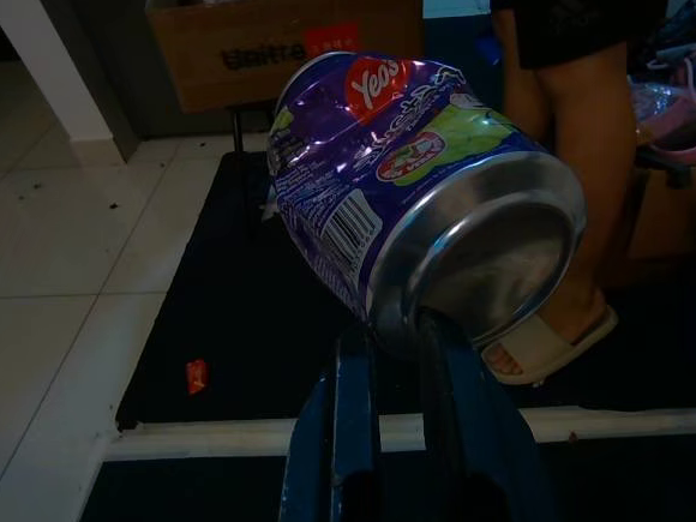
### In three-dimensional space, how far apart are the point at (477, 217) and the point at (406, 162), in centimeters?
about 2.1 cm

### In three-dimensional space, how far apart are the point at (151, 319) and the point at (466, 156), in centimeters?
about 108.7 cm

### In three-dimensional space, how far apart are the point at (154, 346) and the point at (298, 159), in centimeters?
about 98.1 cm

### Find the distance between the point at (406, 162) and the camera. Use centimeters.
about 10.8 cm

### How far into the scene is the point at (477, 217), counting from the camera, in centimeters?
about 9.8 cm

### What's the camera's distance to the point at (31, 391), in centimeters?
about 99.3 cm

